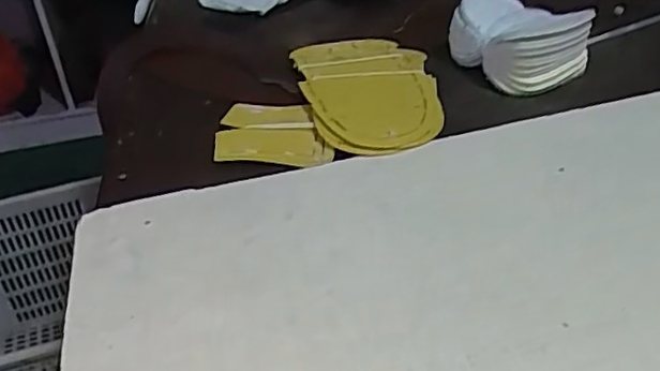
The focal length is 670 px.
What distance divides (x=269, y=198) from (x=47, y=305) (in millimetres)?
1177

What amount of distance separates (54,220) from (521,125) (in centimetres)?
109.4

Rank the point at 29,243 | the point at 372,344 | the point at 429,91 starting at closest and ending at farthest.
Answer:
the point at 372,344, the point at 429,91, the point at 29,243

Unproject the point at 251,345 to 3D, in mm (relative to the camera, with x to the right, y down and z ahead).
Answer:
(-37, 76, 317)

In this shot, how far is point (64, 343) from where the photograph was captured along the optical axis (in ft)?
1.063

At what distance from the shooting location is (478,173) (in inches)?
17.08

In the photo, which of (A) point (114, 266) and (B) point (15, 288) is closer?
(A) point (114, 266)

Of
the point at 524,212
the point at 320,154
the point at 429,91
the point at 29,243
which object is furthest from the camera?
the point at 29,243

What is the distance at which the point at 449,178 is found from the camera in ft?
1.413

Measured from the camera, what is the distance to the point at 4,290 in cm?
136.0

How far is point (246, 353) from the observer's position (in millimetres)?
313

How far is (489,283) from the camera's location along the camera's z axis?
34.2cm

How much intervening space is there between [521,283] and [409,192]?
0.103m

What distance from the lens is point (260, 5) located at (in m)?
0.767

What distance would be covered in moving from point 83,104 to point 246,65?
1.583 metres

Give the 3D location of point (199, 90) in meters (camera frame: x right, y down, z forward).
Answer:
(-0.113, -0.082, 0.580)

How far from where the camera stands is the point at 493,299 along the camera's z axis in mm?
333

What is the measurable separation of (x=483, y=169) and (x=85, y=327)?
0.850 feet

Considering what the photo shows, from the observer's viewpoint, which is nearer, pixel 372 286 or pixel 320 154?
pixel 372 286

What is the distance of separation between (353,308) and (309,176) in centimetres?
12.6

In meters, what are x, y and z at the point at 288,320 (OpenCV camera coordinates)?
(-0.020, 0.067, 0.331)

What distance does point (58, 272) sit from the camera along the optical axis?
139.5 centimetres
